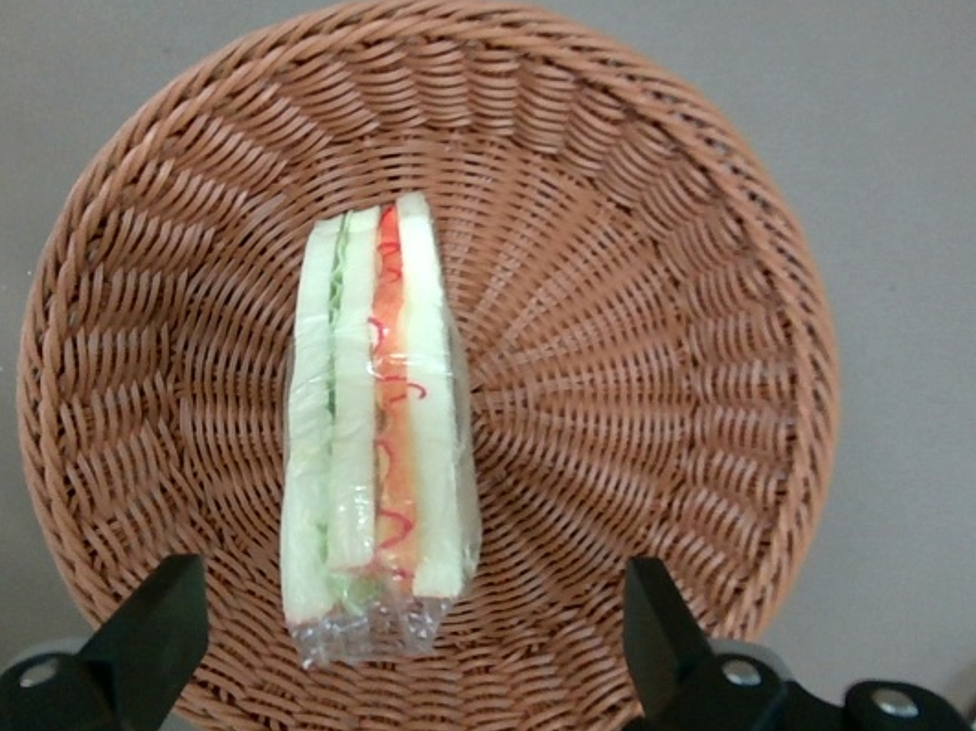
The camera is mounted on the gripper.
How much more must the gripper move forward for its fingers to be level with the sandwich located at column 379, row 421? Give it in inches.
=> 1.9 in
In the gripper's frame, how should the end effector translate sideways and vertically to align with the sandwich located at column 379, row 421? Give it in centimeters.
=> left: 1.5 cm, up: 2.1 cm
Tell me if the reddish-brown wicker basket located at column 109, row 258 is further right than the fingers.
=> no
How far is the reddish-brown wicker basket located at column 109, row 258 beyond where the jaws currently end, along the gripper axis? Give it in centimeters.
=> 10.7 cm
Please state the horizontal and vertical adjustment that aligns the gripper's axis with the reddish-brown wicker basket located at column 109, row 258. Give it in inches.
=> left: 4.7 in, up: 2.6 in
